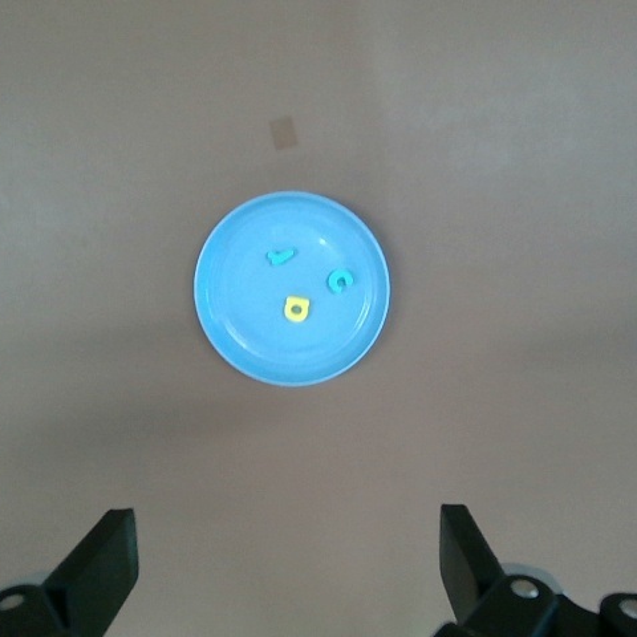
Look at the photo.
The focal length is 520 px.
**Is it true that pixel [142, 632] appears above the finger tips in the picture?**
no

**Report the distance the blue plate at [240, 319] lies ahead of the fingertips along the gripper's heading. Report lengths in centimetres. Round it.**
38 cm

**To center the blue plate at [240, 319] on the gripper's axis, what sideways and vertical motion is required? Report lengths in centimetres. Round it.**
8 cm to the left and 3 cm up

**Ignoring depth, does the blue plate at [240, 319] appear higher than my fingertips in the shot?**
yes

